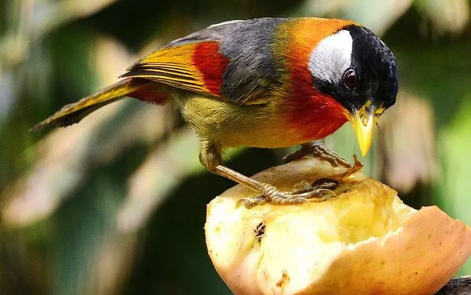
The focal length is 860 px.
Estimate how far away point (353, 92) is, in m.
0.31
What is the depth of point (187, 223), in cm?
47.1
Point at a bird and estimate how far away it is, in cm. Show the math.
Position in the image: (261, 89)
Endpoints: (35, 127), (395, 81)
Apparent span = sqrt((395 - 35)^2 + (127 - 81)^2) = 363 px
Real span: about 14.5 cm
Distance from the camera = focal length * real span / apparent span = 860 * 14.5 / 363 = 34.4 cm
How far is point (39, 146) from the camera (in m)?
0.48
